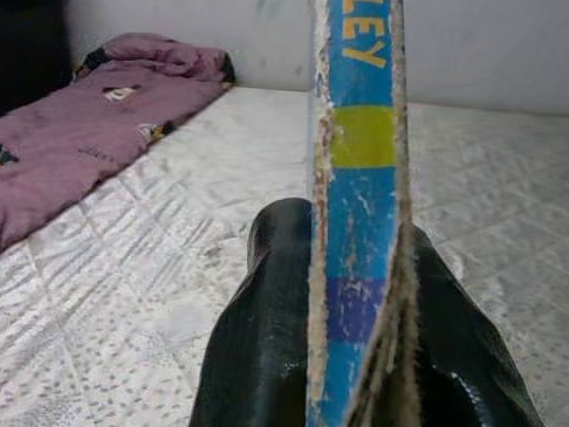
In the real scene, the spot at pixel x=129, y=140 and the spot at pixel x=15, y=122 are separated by 32.4 cm, point to point.
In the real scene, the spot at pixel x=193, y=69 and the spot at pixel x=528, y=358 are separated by 122.4 cm, point to point.
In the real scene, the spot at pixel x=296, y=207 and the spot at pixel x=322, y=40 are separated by 4.0 cm, point to point.
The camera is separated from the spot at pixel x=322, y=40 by 6.8 cm.
